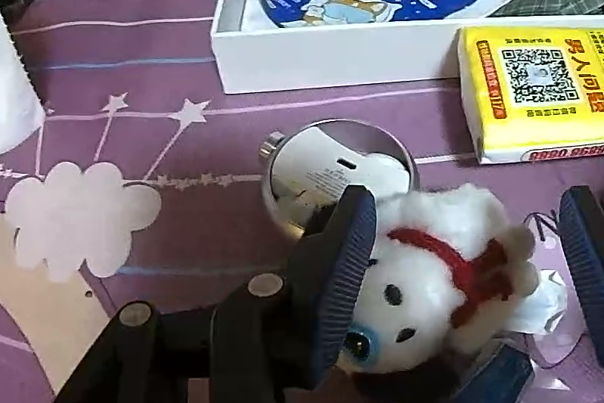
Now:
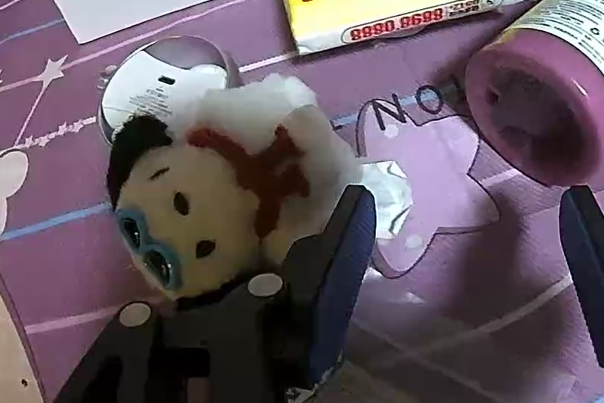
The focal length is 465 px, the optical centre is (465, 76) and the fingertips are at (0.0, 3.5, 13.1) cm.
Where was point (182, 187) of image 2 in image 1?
[395, 280]
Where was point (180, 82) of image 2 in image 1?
[361, 168]
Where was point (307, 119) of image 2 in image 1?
[519, 237]
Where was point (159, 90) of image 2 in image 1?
[339, 172]
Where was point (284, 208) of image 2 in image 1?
[482, 307]
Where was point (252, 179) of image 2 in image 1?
[465, 281]
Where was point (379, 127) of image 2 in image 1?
[540, 238]
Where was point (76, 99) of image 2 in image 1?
[223, 152]
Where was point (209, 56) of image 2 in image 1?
[386, 147]
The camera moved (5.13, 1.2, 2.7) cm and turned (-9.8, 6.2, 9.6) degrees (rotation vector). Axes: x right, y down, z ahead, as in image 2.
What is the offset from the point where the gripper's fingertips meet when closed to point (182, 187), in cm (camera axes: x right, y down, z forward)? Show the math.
Same point in image 1: (395, 280)
Lens distortion: too large to triangulate
Estimated depth ≈ 10.7 cm
Right of the camera ≈ -7.7 cm
Down from the camera ≈ 3.0 cm
From the fingertips = (right, down, depth) - fingertips = (-7.7, 3.0, 10.7) - (0.0, 3.5, 13.1) = (-7.7, -0.5, -2.4) cm
Is that point where the fingertips would close? no
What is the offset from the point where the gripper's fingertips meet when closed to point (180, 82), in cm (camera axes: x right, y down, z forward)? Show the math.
Same point in image 1: (361, 168)
Lens distortion: too large to triangulate
Estimated depth ≈ 15.1 cm
Right of the camera ≈ -10.7 cm
Down from the camera ≈ 0.2 cm
From the fingertips = (right, down, depth) - fingertips = (-10.7, 0.2, 15.1) - (0.0, 3.5, 13.1) = (-10.7, -3.3, 2.0) cm
Is that point where the fingertips would close? no
